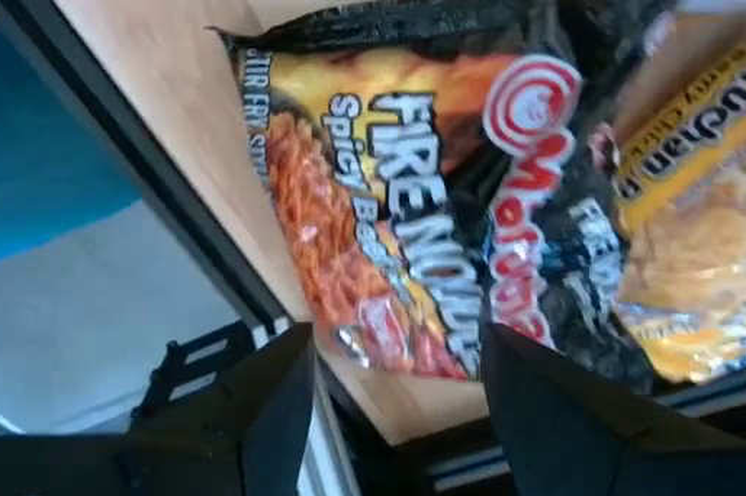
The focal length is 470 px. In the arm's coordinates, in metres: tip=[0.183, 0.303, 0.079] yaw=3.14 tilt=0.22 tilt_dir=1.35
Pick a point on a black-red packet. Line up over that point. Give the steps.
Black-red packet: pixel (431, 218)
Spot straight below the gripper: (406, 256)
Error right in the picture ≈ 0.006 m
Error up in the picture ≈ 0.013 m
Picture right, in the arm's axes = (cos(yaw), sin(yaw)) = (cos(3.14), sin(3.14)) = (-1.000, 0.002)
Picture up, in the arm's axes = (-sin(yaw), cos(yaw)) = (-0.002, -1.000)
Move = error right * picture right + error up * picture up = 0.006 * (-1.000, 0.002) + 0.013 * (-0.002, -1.000) = (-0.006, -0.013) m
Target = tip + move = (0.183, 0.303) + (-0.006, -0.013) = (0.177, 0.290) m
Length of the move = sqrt((-0.006)^2 + (-0.013)^2) = 0.014 m
Lined up already (within 0.02 m)? 0.014 < 0.02, so yes
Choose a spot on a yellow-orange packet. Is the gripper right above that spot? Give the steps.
Yellow-orange packet: pixel (727, 218)
Spot straight below the gripper: (406, 256)
Error right in the picture ≈ 0.097 m
Error up in the picture ≈ 0.010 m
Picture right, in the arm's axes = (cos(yaw), sin(yaw)) = (cos(3.14), sin(3.14)) = (-1.000, 0.002)
Picture up, in the arm's axes = (-sin(yaw), cos(yaw)) = (-0.002, -1.000)
Move = error right * picture right + error up * picture up = 0.097 * (-1.000, 0.002) + 0.010 * (-0.002, -1.000) = (-0.097, -0.010) m
Target = tip + move = (0.183, 0.303) + (-0.097, -0.010) = (0.086, 0.293) m
Length of the move = sqrt((-0.097)^2 + (-0.010)^2) = 0.098 m
Lined up (within 0.02 m)? 0.098 >= 0.02, so no
